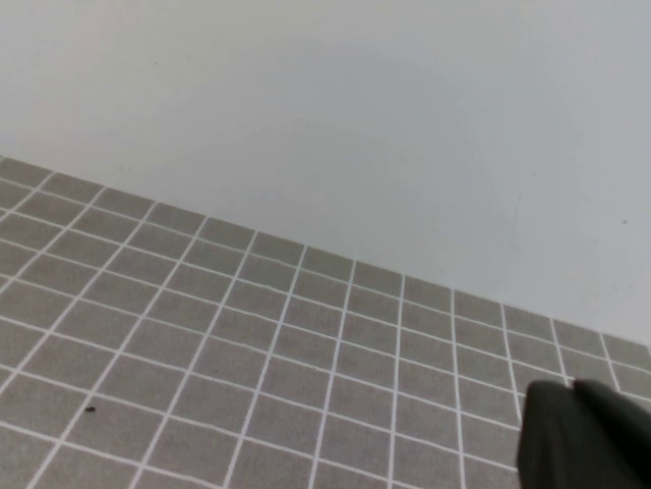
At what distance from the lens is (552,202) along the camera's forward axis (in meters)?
0.524

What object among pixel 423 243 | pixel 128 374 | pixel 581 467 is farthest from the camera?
pixel 423 243

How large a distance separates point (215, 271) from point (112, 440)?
19.1 centimetres

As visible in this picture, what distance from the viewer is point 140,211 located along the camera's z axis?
574 mm

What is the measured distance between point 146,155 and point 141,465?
0.993ft

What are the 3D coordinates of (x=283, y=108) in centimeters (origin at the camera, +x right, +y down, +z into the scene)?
(-3.4, -12.5, 51.9)

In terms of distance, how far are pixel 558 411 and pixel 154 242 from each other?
1.567 ft

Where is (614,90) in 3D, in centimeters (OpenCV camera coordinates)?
(21.9, -12.6, 46.8)

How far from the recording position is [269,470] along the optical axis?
37.1 centimetres

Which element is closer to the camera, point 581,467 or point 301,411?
point 581,467

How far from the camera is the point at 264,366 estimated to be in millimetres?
447

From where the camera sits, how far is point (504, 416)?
0.464 m

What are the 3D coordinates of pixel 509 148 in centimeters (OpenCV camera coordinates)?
(15.1, -8.9, 50.5)

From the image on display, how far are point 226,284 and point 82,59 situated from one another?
0.739ft

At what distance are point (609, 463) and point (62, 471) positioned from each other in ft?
1.057

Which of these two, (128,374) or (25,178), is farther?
(25,178)

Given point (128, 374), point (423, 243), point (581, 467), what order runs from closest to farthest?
point (581, 467) < point (128, 374) < point (423, 243)

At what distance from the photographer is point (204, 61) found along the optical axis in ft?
1.672

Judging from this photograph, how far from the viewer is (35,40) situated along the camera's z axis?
0.522 metres

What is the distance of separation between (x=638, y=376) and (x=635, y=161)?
7.36 inches

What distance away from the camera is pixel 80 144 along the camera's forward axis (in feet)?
1.858

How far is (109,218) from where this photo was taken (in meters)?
0.550
